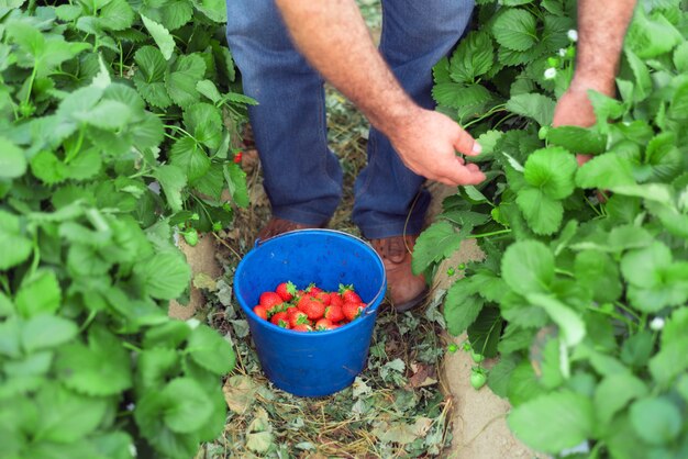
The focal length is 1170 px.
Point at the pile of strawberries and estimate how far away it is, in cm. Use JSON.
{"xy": [309, 308], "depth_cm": 225.2}
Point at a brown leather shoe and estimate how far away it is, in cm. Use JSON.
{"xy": [400, 271], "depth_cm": 242.2}
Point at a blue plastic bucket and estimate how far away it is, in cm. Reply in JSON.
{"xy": [326, 271], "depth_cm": 237.3}
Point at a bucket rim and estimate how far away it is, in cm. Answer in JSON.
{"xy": [326, 232], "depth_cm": 230.5}
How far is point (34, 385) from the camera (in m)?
1.509
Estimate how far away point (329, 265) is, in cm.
236.2
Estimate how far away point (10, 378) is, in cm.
151.6
